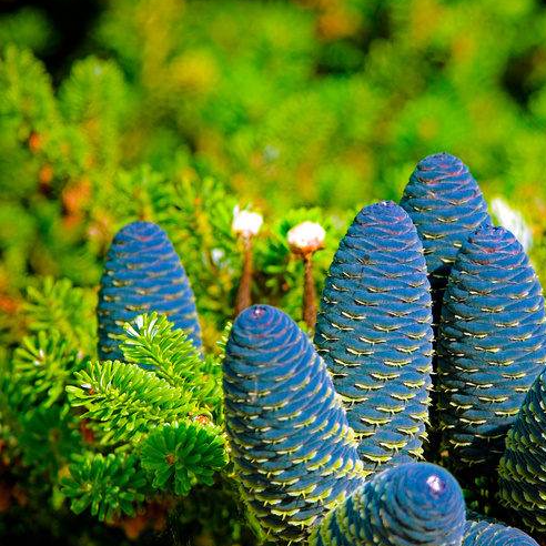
**Question:** The blue pine cone at [378, 332] closer than the brown twig at [244, 280]? Write 1 for yes and 0 for no.
**Answer:** 1

**Question:** Tell me the distance from the viewpoint to point [188, 215]. Measure in cm. Round it. Leave out the unit.
**Answer:** 39

**Question:** Tell me how far it is between the brown twig at [244, 280] and the blue pine cone at [378, 332]. Measure in cm. Round it. Leave out the unit.
**Answer:** 8

**Question:** Point [40, 140] or point [172, 367], which one's closer?
**Answer:** point [172, 367]

**Question:** What is the depth value of point [287, 482]? Measure in cm. Round it. Leave out the unit.
**Answer:** 26

